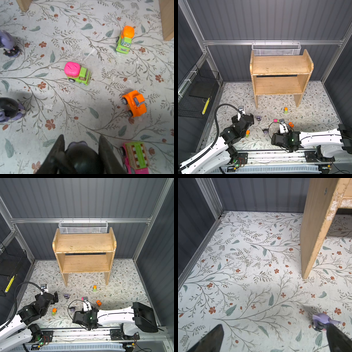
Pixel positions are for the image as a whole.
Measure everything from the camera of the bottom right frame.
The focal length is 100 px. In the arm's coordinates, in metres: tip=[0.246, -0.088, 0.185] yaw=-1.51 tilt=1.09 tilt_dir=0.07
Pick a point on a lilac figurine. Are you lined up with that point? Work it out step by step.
Lilac figurine: at (321, 321)
Spot straight below the gripper: (276, 342)
Offset right in the image ≈ 0.094 m
Offset up in the image ≈ 0.029 m
Image right, in the arm's axes = (cos(yaw), sin(yaw)) = (cos(-1.51), sin(-1.51)) = (0.061, -0.998)
Image up, in the arm's axes = (-sin(yaw), cos(yaw)) = (0.998, 0.061)
Move = offset right × image right + offset up × image up = 0.094 × (0.061, -0.998) + 0.029 × (0.998, 0.061) = (0.035, -0.092) m
Target = tip + move = (0.246, -0.088) + (0.035, -0.092) = (0.281, -0.180) m
Length of the move = √(0.035² + (-0.092)²) = 0.098 m
Lined up (within 0.02 m)? 0.098 ≥ 0.02, so no
